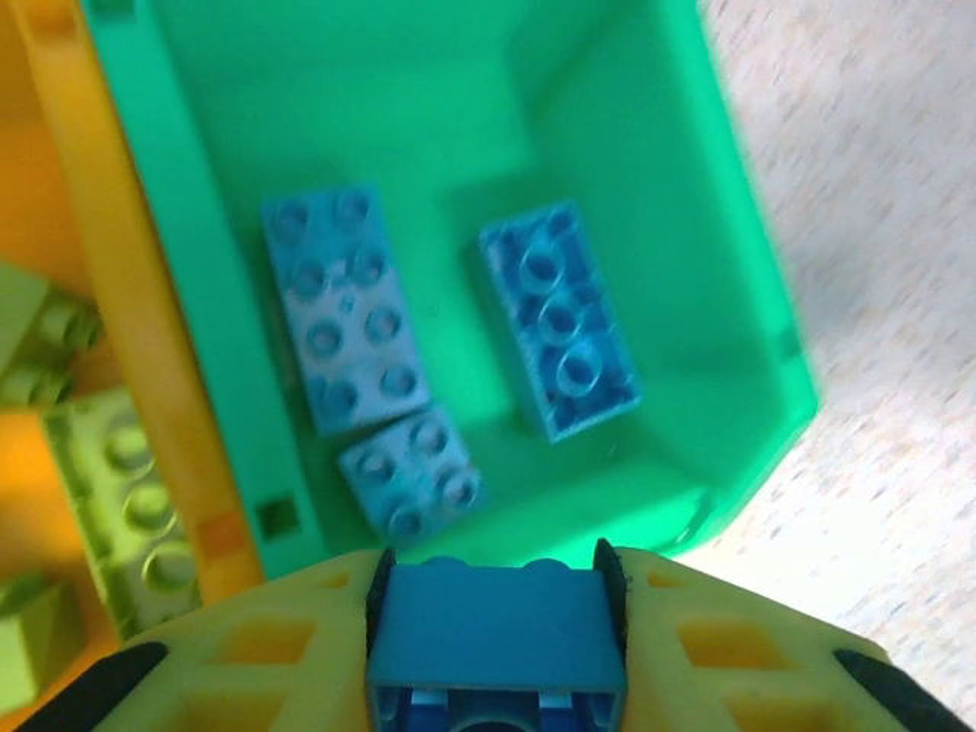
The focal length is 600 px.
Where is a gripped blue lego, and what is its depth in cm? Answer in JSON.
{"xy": [479, 644], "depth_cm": 7.3}
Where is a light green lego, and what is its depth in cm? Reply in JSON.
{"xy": [46, 324], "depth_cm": 13.6}
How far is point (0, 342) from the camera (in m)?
0.127
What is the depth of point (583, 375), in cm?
17.6
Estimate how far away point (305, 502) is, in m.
0.099
